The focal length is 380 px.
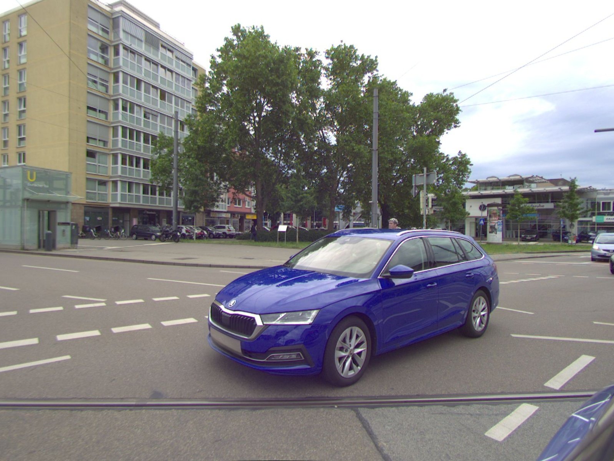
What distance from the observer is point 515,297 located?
867 centimetres

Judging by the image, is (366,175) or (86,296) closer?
(86,296)

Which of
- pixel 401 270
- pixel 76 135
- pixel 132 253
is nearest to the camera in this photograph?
pixel 401 270

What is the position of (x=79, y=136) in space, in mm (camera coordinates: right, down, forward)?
(-21754, -8627, 34755)

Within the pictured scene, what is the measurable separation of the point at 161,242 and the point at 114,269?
15.2 m

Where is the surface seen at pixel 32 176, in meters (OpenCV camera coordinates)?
(-14.45, -2.74, 18.94)

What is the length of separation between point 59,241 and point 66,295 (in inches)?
633

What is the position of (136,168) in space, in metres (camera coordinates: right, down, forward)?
(-18.34, -6.44, 39.70)

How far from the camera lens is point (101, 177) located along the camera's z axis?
37.1 metres

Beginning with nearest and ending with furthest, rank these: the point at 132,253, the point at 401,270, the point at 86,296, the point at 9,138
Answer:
the point at 401,270 < the point at 86,296 < the point at 132,253 < the point at 9,138

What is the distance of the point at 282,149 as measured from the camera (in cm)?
4136

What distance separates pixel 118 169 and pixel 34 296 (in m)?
34.3

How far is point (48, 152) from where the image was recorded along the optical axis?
34.7 m

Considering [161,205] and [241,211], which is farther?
[241,211]

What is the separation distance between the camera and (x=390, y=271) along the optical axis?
14.2 feet

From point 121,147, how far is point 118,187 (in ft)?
13.2

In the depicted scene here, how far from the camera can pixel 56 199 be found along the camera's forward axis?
19882 mm

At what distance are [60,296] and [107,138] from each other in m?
35.8

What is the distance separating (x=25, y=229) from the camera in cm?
1857

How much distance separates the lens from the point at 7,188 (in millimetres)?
18768

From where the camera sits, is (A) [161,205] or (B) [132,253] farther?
(A) [161,205]

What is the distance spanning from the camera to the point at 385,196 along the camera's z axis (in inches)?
1894

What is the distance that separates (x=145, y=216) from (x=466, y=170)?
38029mm
